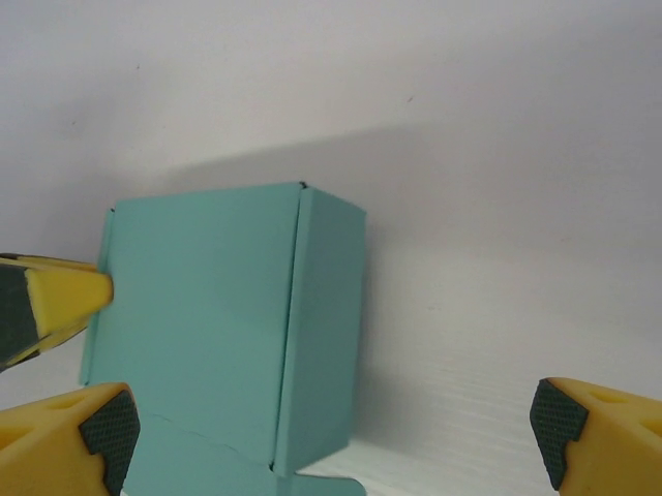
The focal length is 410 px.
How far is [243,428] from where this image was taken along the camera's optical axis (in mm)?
147

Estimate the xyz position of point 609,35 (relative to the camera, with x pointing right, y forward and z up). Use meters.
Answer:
(0.111, 0.161, 0.085)

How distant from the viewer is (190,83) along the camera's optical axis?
0.903ft

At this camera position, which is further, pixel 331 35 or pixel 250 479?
pixel 331 35

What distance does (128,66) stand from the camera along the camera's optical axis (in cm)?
31.3

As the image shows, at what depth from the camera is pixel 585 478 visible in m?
0.077

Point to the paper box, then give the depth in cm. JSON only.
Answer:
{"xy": [198, 311], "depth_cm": 17.2}

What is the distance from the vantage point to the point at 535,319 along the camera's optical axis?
6.23 inches

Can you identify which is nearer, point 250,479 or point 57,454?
point 57,454

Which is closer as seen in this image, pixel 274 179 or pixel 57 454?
pixel 57 454

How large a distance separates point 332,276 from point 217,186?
0.411 ft

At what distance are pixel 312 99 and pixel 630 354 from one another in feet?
0.615

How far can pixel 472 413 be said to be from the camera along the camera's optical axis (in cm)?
16.4

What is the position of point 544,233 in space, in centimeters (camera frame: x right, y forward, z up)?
(8.5, 16.1, 0.6)

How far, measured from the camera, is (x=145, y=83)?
0.983 ft

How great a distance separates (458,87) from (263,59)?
0.125 m

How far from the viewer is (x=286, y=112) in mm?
232

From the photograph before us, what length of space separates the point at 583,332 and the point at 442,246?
2.49 inches
